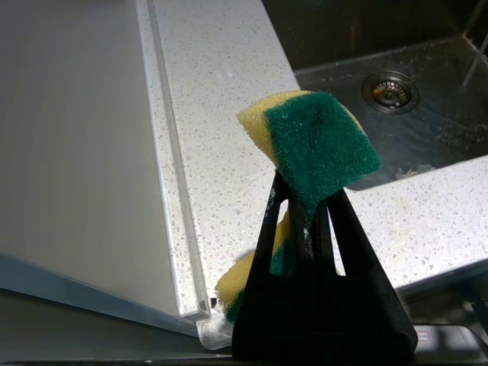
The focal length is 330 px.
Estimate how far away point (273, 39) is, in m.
0.426
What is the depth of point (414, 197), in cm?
32.4
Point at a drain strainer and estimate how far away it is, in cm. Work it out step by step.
Location: (391, 94)
Edges: (362, 92), (418, 92)
Span in pixels = 418 - 362 = 56 px
Physical span ≈ 11.6 cm
Depth = focal length * physical span / span in pixels = 330 * 11.6 / 56 = 68.4 cm
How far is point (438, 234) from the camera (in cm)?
30.8
